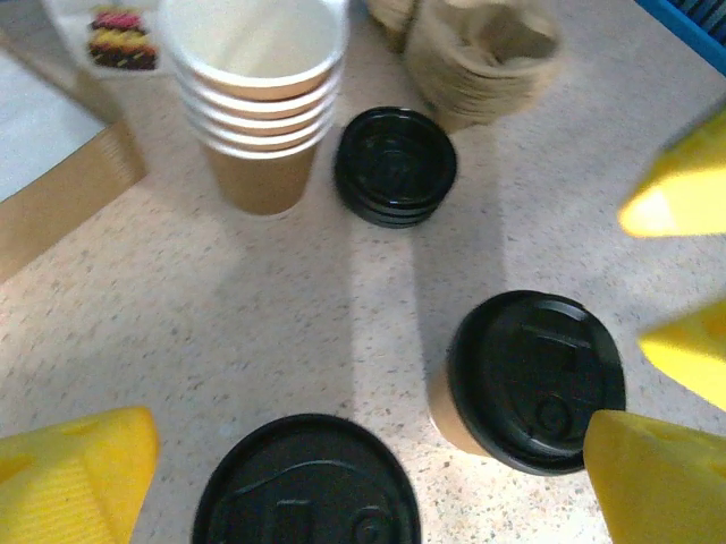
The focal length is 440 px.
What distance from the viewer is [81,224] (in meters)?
0.303

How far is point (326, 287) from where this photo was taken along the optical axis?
0.314 m

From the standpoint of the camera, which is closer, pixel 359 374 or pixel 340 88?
pixel 359 374

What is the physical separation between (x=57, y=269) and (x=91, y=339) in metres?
0.056

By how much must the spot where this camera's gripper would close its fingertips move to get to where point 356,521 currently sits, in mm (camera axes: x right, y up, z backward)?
(-4, -59, -70)

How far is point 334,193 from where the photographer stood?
13.75 inches

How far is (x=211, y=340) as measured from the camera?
0.285 metres

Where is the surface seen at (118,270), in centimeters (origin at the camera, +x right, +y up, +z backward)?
(-16.4, 0.1, -29.4)

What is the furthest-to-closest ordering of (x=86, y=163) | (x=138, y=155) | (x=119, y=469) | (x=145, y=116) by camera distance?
(x=145, y=116) → (x=138, y=155) → (x=86, y=163) → (x=119, y=469)

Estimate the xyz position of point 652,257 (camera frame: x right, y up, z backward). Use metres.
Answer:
(0.247, 0.012, -0.373)

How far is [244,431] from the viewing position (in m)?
0.265

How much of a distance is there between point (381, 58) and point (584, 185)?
0.225 m

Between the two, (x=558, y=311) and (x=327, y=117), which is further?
(x=327, y=117)

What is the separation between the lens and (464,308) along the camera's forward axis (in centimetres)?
32.4

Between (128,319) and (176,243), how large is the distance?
0.061 meters

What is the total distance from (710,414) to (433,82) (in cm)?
32.1

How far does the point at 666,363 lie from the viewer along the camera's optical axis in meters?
0.139

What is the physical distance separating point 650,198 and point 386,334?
0.175 meters

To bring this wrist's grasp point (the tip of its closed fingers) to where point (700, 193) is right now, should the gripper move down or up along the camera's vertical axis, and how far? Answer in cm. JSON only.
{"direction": "up", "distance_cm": 6.7}

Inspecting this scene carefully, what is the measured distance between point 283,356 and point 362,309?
63 mm

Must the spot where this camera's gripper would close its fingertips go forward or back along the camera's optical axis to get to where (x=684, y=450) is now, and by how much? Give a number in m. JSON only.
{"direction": "back", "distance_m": 0.022}

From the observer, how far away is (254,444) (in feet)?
0.579

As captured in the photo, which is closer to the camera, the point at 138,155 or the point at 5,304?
the point at 5,304

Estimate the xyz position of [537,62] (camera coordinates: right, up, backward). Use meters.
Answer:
(0.129, 0.155, -0.325)

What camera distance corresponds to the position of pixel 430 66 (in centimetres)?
34.0

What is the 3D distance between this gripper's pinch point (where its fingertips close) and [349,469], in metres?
0.088

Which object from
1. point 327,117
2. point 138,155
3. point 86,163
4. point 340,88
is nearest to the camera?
point 327,117
